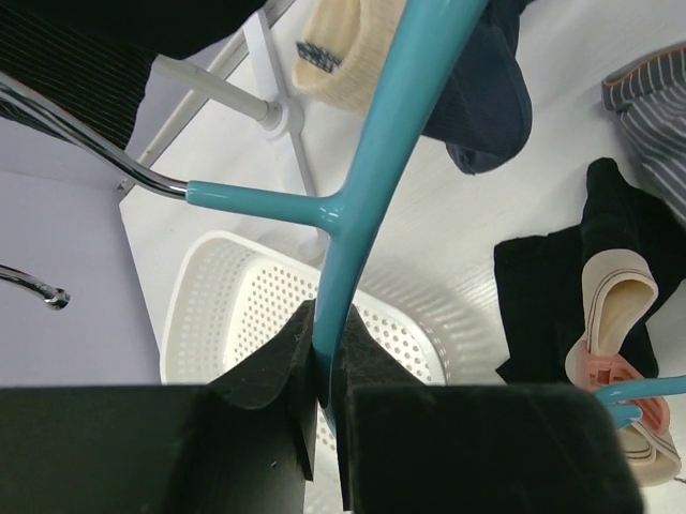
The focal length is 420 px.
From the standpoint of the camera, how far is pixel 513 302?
36.4 centimetres

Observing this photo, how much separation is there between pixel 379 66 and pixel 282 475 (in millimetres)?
122

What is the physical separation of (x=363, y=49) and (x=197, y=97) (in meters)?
0.607

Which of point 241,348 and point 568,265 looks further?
point 241,348

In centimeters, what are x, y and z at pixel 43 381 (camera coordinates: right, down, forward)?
(-40.6, 15.9, 55.6)

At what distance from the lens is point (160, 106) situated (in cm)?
67.1

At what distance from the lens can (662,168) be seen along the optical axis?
0.284 metres

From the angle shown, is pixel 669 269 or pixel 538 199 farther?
pixel 538 199

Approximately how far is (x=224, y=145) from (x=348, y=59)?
51.9cm

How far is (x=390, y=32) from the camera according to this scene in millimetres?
132

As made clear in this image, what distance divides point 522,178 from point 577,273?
9.6cm

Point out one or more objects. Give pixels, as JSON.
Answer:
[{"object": "thin teal plastic hanger bar", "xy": [366, 182]}]

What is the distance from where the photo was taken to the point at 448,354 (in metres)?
0.405

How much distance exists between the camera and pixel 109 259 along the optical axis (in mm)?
720

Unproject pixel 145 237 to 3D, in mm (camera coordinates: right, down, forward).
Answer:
(-343, -44, 712)

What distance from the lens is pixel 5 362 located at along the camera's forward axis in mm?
537

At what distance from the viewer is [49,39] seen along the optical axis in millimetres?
253

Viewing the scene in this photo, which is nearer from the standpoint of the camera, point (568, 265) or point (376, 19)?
point (376, 19)
